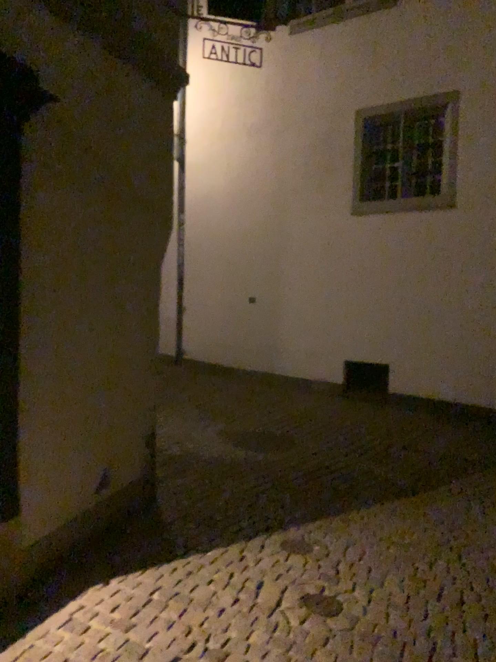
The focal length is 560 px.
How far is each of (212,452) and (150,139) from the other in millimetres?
2594

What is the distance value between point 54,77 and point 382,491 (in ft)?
11.4

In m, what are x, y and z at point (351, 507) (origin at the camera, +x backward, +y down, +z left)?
(-3.87, 1.27, -0.72)

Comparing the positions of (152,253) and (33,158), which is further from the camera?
(152,253)

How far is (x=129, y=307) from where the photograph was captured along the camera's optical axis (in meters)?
3.50

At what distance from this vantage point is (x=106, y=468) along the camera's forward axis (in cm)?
331

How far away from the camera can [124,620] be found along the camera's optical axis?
2.45m

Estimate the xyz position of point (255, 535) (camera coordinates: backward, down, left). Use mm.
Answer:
(-3361, 1276, -53)

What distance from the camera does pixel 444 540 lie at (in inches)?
135

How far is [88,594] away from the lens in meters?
2.62

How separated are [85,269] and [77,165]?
543 millimetres

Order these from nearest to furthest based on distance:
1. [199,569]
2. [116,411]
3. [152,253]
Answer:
[199,569], [116,411], [152,253]

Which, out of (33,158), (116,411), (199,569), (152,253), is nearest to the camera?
(33,158)

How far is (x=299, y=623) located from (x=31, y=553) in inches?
52.3

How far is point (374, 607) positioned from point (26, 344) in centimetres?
209

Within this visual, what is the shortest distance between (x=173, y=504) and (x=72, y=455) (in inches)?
39.2

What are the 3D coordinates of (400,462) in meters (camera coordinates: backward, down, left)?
(-4.78, 1.19, -1.32)

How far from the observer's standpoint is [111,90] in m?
3.17

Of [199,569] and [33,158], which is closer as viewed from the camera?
[33,158]

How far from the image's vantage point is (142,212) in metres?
3.56

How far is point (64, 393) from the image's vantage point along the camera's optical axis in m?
2.91

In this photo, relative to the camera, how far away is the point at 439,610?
2701 mm

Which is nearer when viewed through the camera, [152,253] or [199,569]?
[199,569]
